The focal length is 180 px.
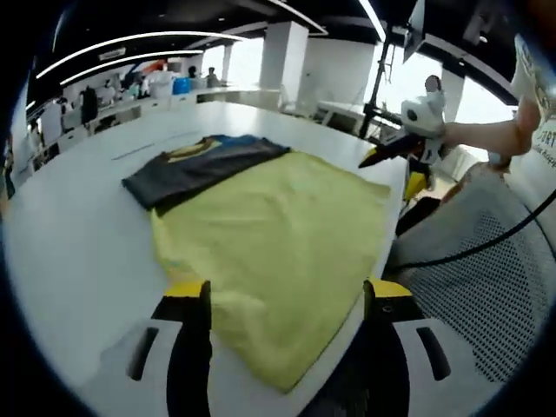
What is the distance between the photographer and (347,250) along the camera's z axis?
0.20m

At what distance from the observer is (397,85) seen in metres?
2.72

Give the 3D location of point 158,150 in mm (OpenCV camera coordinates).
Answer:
(-304, -129, 350)

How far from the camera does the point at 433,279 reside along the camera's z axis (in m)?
0.12

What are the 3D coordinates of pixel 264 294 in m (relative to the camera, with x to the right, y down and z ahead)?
(-0.018, 0.078, 0.146)

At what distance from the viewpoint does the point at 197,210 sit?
214mm

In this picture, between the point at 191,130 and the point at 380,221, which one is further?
the point at 191,130

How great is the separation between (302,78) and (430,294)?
5.60 metres

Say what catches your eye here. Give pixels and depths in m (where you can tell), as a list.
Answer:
- yellow template (279, 217): 0.227 m
- table (69, 226)

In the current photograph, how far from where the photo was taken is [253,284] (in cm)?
15.2

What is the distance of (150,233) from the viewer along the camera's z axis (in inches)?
6.79

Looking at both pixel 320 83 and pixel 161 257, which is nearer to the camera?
pixel 161 257

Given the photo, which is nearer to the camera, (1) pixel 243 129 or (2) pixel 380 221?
(2) pixel 380 221

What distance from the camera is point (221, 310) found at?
0.13 metres

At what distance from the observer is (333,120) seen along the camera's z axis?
7.640ft

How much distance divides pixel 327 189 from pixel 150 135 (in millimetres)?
557

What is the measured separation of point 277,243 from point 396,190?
0.29m

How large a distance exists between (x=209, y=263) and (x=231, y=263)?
0.071ft
